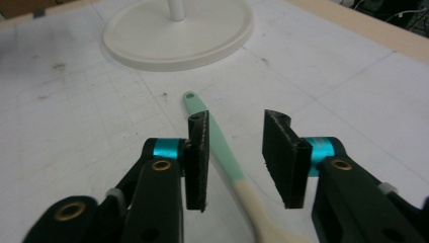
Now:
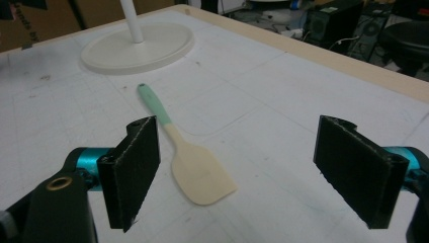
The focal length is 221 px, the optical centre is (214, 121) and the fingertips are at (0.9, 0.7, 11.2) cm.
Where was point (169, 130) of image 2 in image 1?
[241, 191]
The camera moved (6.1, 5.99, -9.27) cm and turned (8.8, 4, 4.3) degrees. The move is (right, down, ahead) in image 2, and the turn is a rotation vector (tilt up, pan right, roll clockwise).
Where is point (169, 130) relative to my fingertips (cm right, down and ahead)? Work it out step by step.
In image 1: (241, 191)
Lens distortion: small
Without the rotation = (241, 191) rotated by (-8.8, -4, -4.3) degrees = (233, 228)
Parallax in y = 228 - 130 = 98 px
Pixels from centre = 228 - 121 = 107 px
Depth = (focal length × move down - pixels from centre × move ahead) / parallax = (221 × 5.99 - 107 × (-9.27)) / 98 = (1323.79 - (-991.89)) / 98 = 2315.68 / 98 = 23.6 cm
Right of the camera = (x - centre x) × depth / focal length = (169 - 214) × 23.6 / 221 = -4.8 cm
Down from the camera = (y - centre y) × depth / focal length = (130 - 121) × 23.6 / 221 = 1.0 cm
From the fingertips = (right, down, depth) - fingertips = (-4.8, 1.0, 23.6) - (0.9, 0.7, 11.2) = (-5.7, 0.3, 12.4) cm
Would the fingertips close on that exact spot? no
